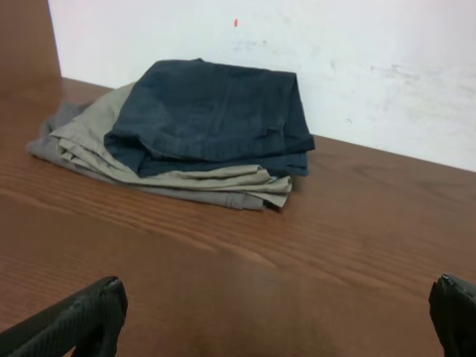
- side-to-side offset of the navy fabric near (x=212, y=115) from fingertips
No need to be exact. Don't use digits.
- Left: nine centimetres
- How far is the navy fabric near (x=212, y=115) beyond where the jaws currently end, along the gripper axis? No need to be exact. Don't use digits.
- Thirty-five centimetres
